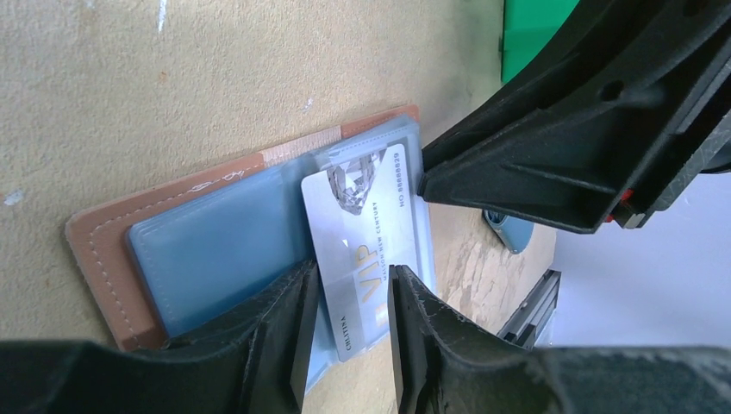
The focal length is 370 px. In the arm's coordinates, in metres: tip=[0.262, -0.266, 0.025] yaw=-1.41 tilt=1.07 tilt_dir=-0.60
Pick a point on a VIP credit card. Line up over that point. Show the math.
VIP credit card: at (356, 193)
Where the gripper would land: (342, 268)
Error right in the image ≈ 0.006 m
Error up in the image ≈ 0.030 m
Image right, in the arm's axes = (cos(yaw), sin(yaw)) = (cos(-1.41), sin(-1.41)) = (0.160, -0.987)
Image up, in the arm's axes = (-sin(yaw), cos(yaw)) = (0.987, 0.160)
Move = error right × image right + error up × image up = 0.006 × (0.160, -0.987) + 0.030 × (0.987, 0.160) = (0.031, -0.001) m
Goal = tip + move = (0.262, -0.266) + (0.031, -0.001) = (0.293, -0.267) m
Distance to move = √(0.031² + (-0.001)²) = 0.031 m
Lined up before the move (within 0.02 m)? 0.031 ≥ 0.02, so no
